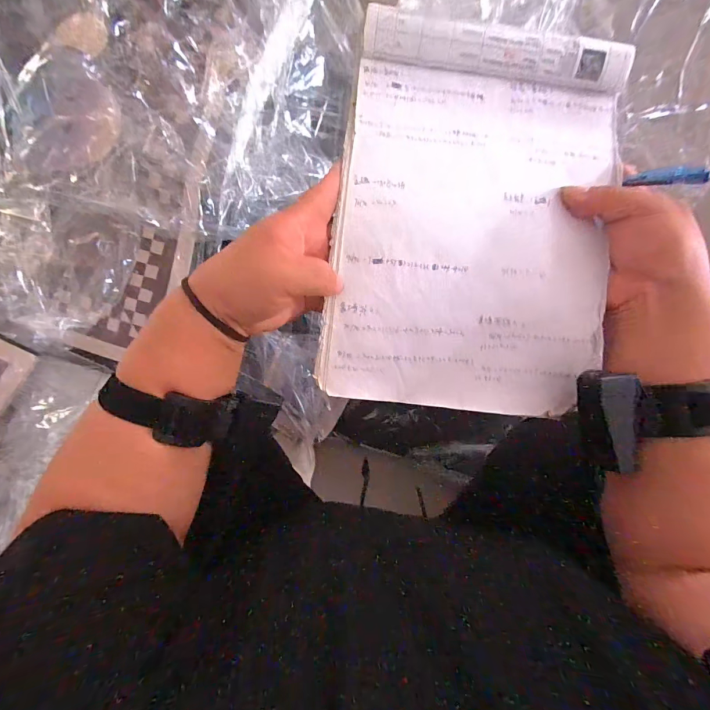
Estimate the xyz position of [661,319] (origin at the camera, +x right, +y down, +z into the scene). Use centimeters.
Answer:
(21.9, -2.5, 26.0)

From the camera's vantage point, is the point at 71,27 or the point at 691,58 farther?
the point at 691,58

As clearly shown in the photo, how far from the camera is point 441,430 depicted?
65.7cm

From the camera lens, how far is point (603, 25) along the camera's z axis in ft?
2.225

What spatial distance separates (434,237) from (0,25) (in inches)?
29.72

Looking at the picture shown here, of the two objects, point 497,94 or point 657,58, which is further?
point 657,58

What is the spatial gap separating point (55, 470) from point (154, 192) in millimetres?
449

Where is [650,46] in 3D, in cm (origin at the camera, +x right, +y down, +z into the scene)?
(53.9, -56.4, 68.1)

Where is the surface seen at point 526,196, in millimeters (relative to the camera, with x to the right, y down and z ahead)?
(130, -120, 278)

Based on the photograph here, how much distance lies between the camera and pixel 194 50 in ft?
1.488

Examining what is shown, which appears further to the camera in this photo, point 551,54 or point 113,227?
point 113,227

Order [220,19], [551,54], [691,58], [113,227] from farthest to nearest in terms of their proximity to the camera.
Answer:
[691,58] > [113,227] > [220,19] > [551,54]

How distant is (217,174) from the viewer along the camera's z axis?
525mm

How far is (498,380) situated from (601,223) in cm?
13.8

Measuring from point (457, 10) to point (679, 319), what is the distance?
2.386 ft

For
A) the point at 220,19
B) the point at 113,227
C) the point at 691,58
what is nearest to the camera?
the point at 220,19

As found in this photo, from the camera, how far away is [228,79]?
0.502 metres

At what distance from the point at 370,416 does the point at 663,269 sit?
498mm

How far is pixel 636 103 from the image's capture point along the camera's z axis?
0.714 meters

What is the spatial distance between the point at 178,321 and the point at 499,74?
1.031 feet

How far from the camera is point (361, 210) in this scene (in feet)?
0.860

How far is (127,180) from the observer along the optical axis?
0.520 m

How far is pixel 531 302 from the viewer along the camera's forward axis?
27.7 cm
